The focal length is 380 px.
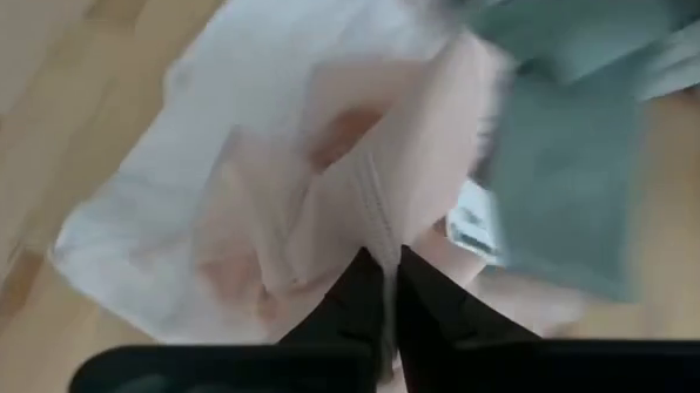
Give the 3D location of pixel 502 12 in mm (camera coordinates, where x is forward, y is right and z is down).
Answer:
(209, 84, -102)

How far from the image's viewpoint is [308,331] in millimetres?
60

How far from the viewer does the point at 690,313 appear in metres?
0.186

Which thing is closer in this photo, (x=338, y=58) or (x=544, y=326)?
(x=544, y=326)

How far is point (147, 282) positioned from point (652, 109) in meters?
0.289

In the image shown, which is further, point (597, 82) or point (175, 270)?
point (597, 82)

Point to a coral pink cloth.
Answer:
(374, 237)

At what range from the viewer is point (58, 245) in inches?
6.90

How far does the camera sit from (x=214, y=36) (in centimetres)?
21.7

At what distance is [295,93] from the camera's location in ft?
0.682

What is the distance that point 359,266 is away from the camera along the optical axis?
0.293 feet

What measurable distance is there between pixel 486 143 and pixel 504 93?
0.032 meters

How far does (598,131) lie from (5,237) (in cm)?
30.9

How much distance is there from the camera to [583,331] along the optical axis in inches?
7.17

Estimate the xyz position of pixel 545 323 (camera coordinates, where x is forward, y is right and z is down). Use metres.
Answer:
(0.178, 0.093, 0.060)

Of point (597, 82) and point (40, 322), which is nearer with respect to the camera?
point (40, 322)

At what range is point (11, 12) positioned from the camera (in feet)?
0.730

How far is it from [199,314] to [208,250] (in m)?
0.029
